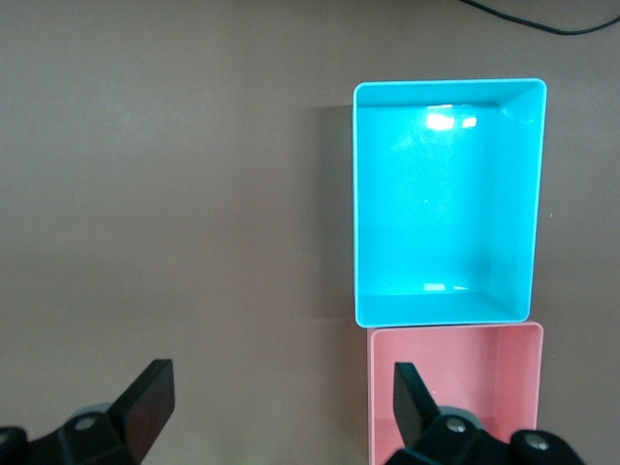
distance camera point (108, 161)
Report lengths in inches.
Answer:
22.3 inches
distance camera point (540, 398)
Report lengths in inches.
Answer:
25.1 inches
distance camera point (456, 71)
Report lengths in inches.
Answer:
21.6 inches
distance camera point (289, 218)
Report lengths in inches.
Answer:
22.9 inches
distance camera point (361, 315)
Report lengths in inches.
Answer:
21.2 inches
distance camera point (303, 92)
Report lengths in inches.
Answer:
21.7 inches
